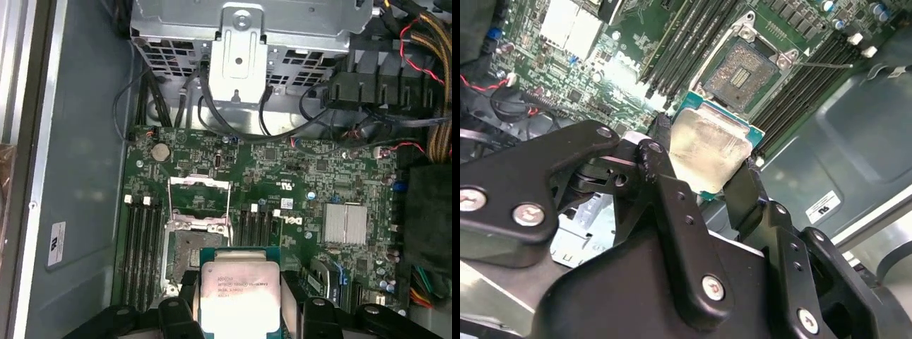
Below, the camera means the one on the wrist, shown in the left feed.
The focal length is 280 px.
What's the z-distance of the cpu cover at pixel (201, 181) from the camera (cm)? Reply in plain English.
The camera is 31.2 centimeters from the cpu cover at pixel (201, 181).
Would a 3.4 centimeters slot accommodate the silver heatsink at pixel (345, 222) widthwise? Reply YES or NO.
NO
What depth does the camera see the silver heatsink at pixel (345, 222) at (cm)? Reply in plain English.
The camera is 30.1 centimeters from the silver heatsink at pixel (345, 222).
